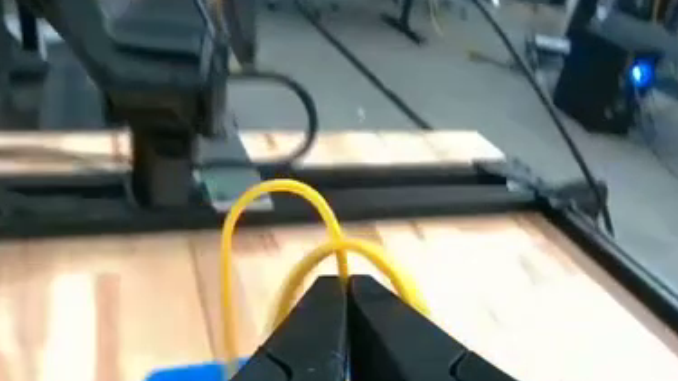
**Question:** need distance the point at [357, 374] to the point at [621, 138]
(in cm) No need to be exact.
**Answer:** 351 cm

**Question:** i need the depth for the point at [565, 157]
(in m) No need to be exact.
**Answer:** 2.87 m

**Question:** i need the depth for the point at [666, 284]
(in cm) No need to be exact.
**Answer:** 50 cm

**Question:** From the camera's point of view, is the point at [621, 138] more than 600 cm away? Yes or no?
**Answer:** No

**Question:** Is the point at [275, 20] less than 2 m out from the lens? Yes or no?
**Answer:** No

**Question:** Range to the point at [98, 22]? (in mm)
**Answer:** 140 mm

